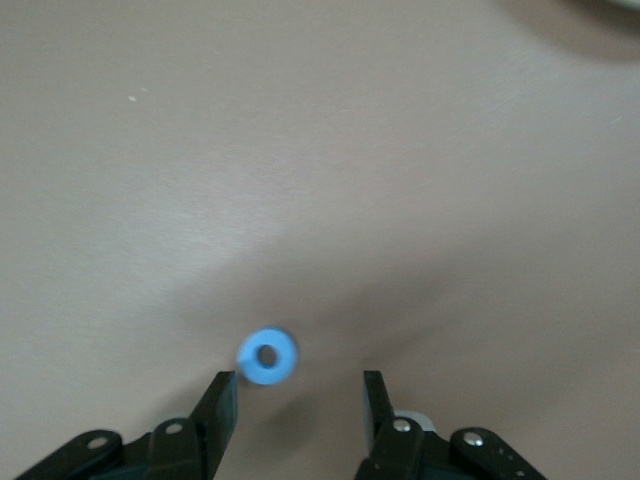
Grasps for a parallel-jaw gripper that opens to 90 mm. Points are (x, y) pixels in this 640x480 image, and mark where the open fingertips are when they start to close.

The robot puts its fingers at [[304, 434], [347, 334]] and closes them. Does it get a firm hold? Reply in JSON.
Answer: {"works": false, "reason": "misses"}

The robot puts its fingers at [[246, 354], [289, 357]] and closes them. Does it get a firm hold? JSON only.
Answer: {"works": false, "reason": "too_narrow"}

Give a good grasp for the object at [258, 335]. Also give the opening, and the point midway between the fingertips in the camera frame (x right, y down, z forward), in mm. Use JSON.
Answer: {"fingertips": [[217, 355], [317, 356]], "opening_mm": 47, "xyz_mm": [-26, 53, 182]}

